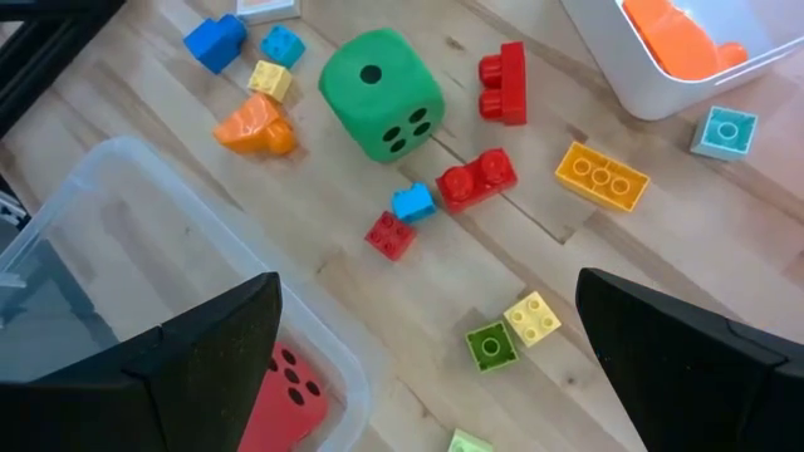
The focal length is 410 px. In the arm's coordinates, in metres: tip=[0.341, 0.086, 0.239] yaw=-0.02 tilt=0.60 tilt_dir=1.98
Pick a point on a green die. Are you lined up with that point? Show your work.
Green die: at (381, 96)
Spot straight below the gripper: (495, 298)
Gap right in the picture: about -0.074 m
Gap up in the picture: about 0.152 m
Picture right, in the arm's axes = (cos(yaw), sin(yaw)) = (cos(-0.02), sin(-0.02)) = (1.000, -0.020)
Picture up, in the arm's axes = (-sin(yaw), cos(yaw)) = (0.020, 1.000)
Move = gap right * picture right + gap up * picture up = -0.074 * (1.000, -0.020) + 0.152 * (0.020, 1.000) = (-0.071, 0.153) m
New position = tip + move = (0.341, 0.086) + (-0.071, 0.153) = (0.270, 0.239) m
Distance to move = sqrt((-0.071)^2 + 0.153^2) = 0.169 m
Lined up (within 0.02 m)? 0.169 >= 0.02, so no
